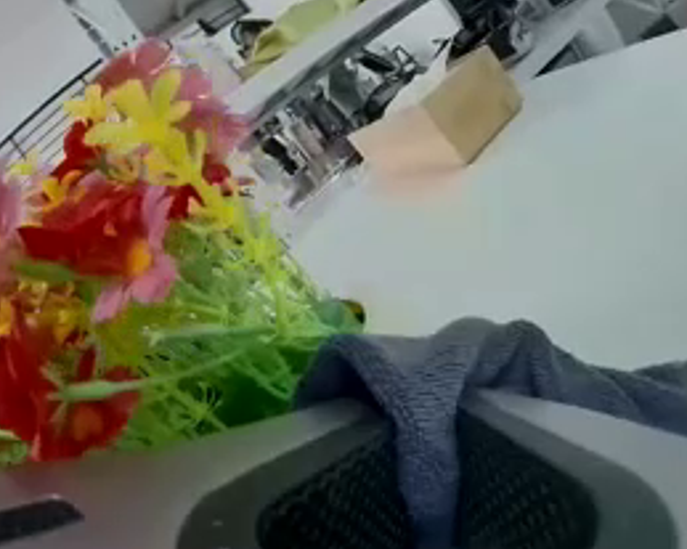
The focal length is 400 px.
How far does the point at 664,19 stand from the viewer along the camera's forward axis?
580 mm

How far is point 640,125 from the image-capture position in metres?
0.22

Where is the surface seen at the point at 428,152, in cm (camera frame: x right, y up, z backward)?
(9.2, 13.4, -42.1)

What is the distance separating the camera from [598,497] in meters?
0.07

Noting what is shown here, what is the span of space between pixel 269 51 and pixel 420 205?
82.1cm

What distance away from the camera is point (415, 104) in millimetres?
369

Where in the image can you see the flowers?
[91, 258]

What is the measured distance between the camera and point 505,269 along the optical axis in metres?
0.24

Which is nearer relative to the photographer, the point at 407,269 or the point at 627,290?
the point at 627,290

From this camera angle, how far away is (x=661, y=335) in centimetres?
13.3

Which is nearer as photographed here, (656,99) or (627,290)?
(627,290)

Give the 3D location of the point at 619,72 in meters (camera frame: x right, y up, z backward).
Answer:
(0.258, 0.187, -0.288)

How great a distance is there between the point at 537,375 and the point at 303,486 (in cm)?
7.0

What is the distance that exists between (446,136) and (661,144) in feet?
0.69

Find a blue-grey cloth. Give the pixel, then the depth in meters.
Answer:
(428, 444), 0.096 meters

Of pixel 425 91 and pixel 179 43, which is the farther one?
pixel 179 43

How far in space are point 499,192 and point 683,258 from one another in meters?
0.18

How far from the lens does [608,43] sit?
175.6 centimetres

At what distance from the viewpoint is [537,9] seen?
4.496ft
